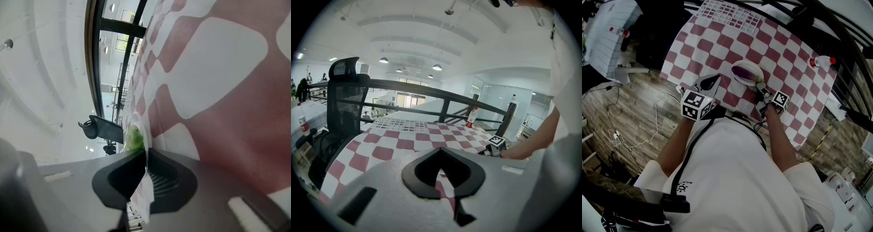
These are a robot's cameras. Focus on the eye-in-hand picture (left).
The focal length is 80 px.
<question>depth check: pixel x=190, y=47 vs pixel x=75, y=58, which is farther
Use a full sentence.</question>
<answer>Checking pixel x=190, y=47 against pixel x=75, y=58, the farther from the camera turns out to be pixel x=75, y=58.</answer>
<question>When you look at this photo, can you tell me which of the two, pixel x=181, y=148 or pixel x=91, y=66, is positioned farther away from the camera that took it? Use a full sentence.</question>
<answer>As for pixel x=181, y=148 and pixel x=91, y=66, the farther away is pixel x=91, y=66.</answer>
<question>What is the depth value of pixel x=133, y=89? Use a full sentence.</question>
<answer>Pixel x=133, y=89 lies at roughly 381mm from the camera.</answer>
